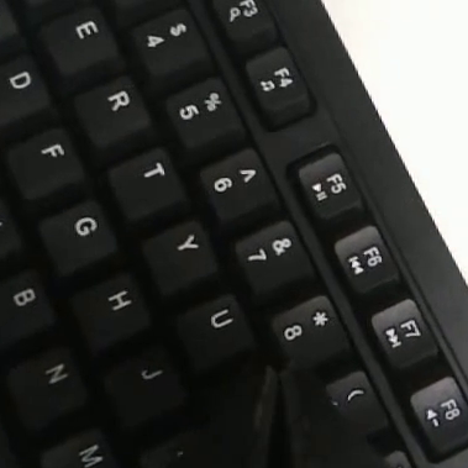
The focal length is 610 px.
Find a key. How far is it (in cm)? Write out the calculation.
Location: (15, 309)
Edges: (3, 282), (27, 338)
Size in pixels = √((27 - 3)² + (338 - 282)²) = 61 px
Real size ≈ 1.4 cm
Depth = focal length · real size / size in pixels = 610 · 1.4 / 61 = 14.0 cm
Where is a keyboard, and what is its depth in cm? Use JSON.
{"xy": [146, 204], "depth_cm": 14.0}
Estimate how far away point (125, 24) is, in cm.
14.6
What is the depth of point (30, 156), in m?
0.14
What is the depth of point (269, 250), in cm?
13.8
